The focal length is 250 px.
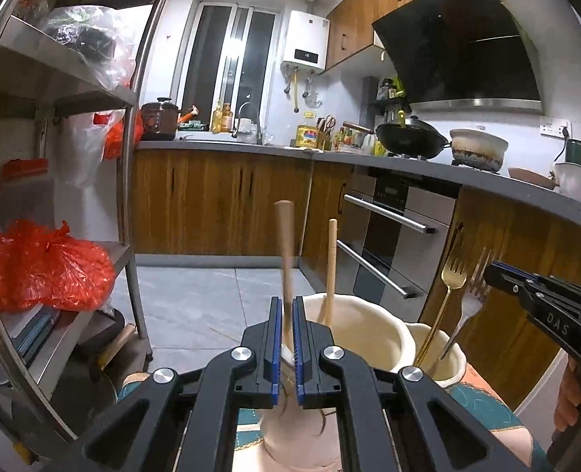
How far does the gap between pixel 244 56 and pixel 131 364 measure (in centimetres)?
228.4

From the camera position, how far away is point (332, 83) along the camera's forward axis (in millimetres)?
1757

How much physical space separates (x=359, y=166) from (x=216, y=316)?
3.105 ft

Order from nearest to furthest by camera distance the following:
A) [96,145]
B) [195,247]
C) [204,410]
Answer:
[204,410]
[96,145]
[195,247]

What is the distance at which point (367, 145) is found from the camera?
1657mm

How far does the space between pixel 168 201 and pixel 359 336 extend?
143.0cm

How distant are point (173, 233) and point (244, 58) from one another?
1.59 m

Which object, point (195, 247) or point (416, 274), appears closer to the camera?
point (416, 274)

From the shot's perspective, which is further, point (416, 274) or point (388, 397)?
point (416, 274)

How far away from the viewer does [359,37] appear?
1201 millimetres

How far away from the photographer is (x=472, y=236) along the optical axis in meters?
0.50

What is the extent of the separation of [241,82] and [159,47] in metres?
0.79

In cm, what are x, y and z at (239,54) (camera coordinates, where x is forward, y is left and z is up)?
(171.3, 42.9, 158.3)

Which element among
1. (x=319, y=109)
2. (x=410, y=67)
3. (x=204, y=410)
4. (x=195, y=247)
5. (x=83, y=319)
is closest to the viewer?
(x=204, y=410)

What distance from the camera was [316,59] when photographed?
5.346 feet

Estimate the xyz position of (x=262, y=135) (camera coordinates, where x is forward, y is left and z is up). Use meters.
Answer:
(1.805, 0.211, 0.771)

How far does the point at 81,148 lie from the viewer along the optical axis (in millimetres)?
532

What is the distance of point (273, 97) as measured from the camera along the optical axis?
5.973 ft

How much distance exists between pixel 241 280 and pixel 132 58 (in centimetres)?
130.5

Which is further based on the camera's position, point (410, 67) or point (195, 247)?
point (195, 247)

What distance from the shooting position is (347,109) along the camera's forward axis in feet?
5.77

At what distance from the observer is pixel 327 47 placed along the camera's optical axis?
1.61 m

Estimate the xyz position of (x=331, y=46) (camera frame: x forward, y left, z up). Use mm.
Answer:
(1547, -337, 1515)
